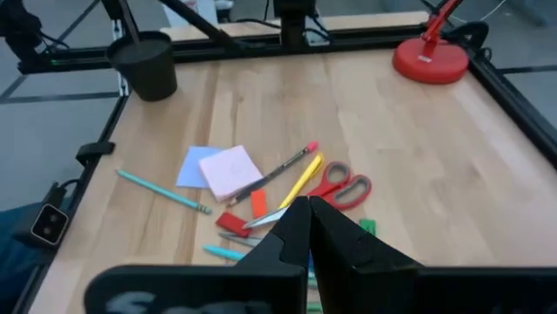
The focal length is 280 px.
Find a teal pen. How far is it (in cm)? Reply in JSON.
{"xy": [186, 201], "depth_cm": 40.7}
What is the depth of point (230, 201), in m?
0.412
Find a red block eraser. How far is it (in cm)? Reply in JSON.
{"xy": [229, 221], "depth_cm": 38.1}
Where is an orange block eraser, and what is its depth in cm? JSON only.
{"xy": [258, 194], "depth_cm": 41.0}
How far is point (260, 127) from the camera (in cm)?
50.8
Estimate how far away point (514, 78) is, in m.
1.918
